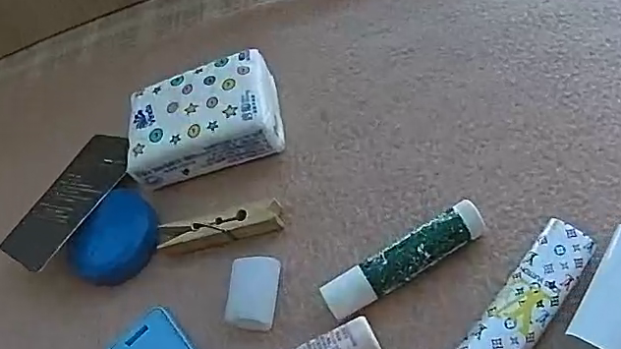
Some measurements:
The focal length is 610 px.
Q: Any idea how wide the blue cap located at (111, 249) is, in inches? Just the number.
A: 1.9
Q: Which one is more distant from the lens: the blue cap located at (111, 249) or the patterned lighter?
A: blue cap
